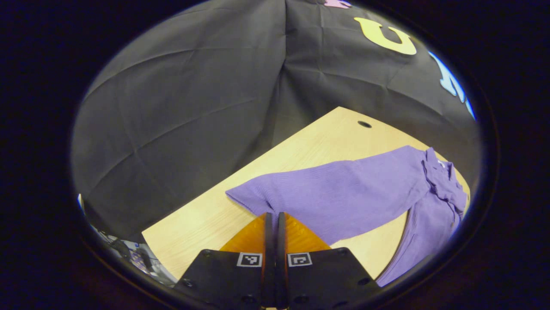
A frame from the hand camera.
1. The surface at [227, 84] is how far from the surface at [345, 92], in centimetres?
62.0 centimetres
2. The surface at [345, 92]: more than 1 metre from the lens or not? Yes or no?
no
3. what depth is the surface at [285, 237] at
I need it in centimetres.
9.2 centimetres
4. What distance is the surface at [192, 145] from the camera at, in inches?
23.7 inches
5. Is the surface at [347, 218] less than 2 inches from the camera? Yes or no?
no
